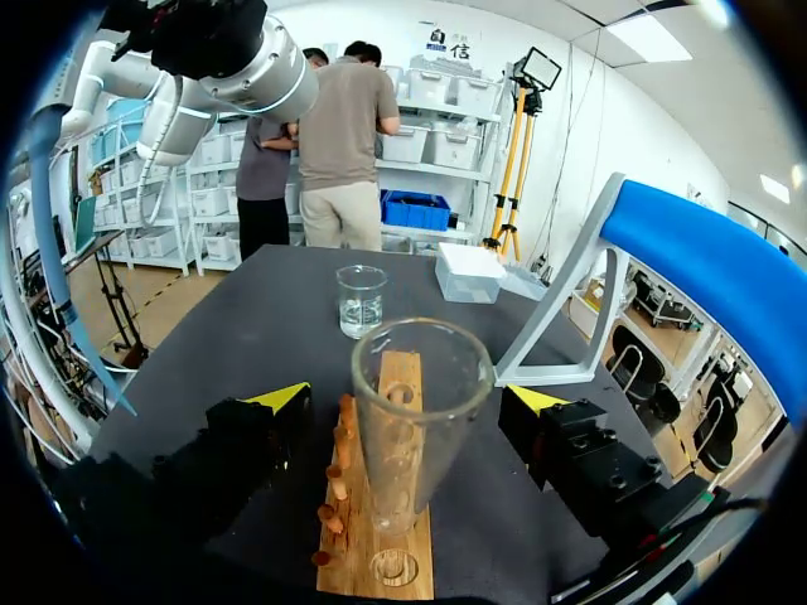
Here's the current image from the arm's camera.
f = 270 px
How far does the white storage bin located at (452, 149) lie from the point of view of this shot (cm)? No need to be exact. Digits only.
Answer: 143
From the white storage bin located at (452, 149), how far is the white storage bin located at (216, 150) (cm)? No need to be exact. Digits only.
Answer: 174
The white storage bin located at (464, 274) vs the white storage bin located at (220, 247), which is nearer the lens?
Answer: white storage bin located at (464, 274)
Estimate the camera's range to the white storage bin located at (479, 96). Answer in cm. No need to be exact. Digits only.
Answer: 129
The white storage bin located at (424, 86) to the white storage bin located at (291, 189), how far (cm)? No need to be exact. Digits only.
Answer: 113
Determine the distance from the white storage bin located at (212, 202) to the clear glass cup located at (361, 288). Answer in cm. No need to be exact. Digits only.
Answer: 204
